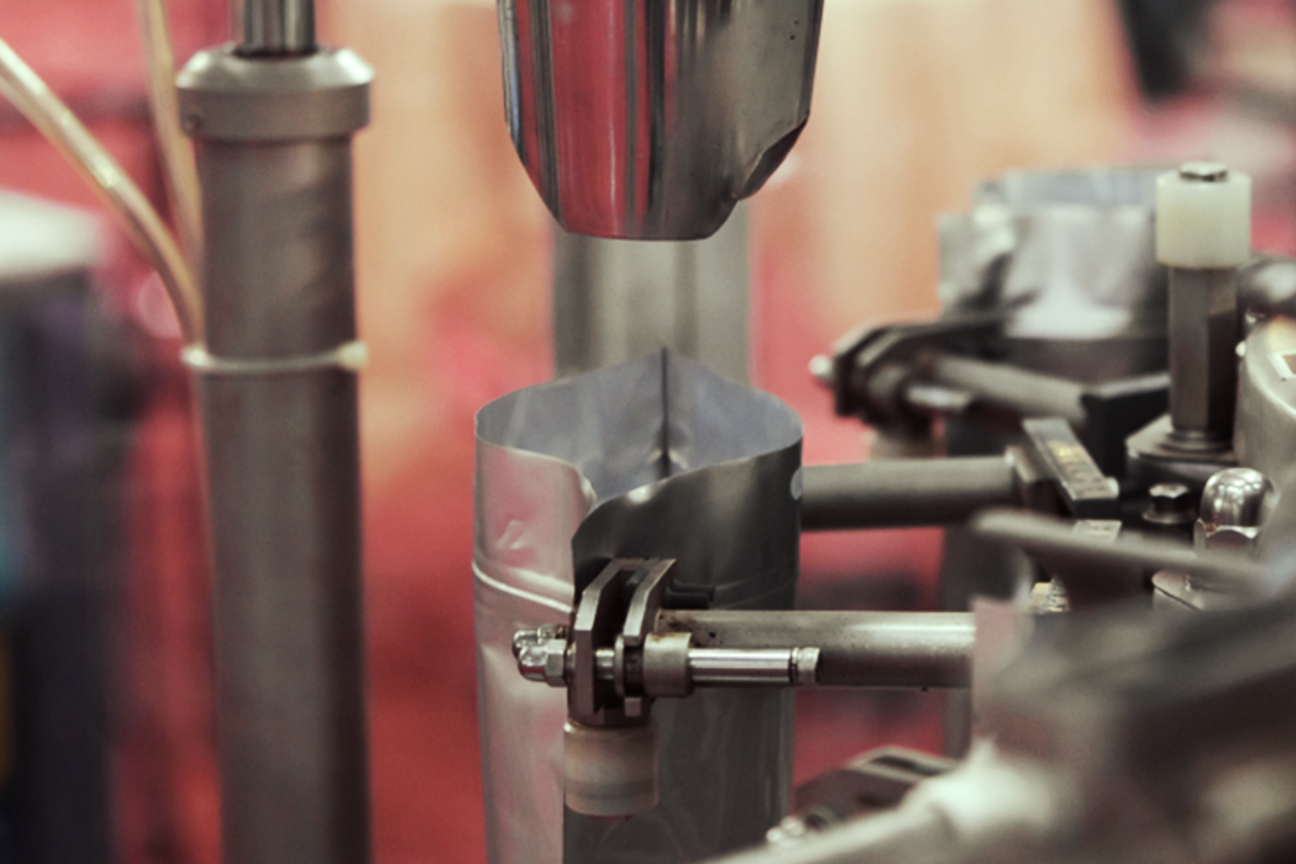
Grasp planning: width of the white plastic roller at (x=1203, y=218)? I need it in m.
0.019m
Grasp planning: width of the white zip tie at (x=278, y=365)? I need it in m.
0.004m
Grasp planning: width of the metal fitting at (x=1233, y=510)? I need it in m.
0.016m
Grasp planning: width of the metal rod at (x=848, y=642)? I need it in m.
0.013m
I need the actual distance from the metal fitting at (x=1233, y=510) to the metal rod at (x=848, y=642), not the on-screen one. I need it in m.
0.072m
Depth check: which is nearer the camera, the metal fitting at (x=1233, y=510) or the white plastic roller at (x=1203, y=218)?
The metal fitting
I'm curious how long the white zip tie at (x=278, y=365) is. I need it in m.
0.042m
